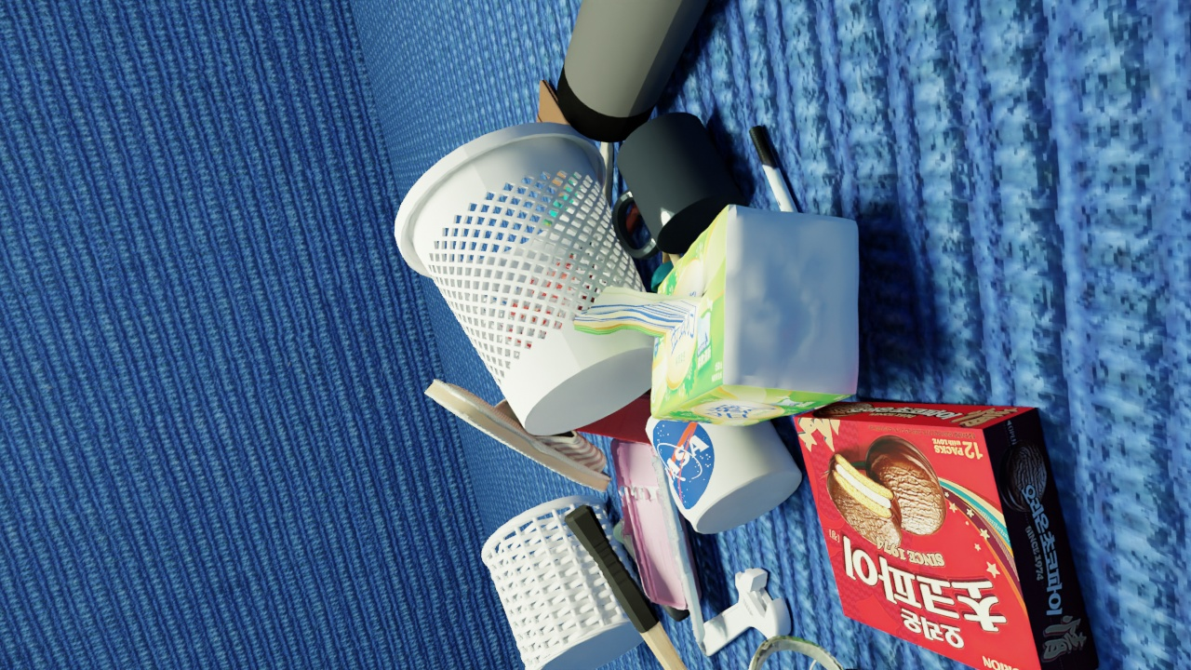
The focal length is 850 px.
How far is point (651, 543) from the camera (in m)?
0.879
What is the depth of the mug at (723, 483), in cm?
67.9
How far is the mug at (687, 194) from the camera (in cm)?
64.3
